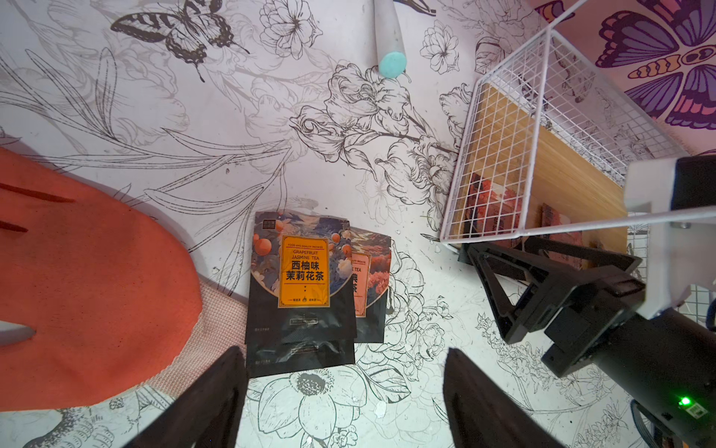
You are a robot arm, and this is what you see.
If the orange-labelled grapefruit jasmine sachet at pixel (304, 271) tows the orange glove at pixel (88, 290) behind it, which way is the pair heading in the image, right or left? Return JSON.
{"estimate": "right"}
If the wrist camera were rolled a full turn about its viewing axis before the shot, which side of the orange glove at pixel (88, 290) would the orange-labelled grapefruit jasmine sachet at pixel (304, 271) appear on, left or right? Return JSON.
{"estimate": "right"}
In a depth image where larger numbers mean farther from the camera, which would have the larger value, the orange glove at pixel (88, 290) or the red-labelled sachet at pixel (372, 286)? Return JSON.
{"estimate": "the red-labelled sachet"}
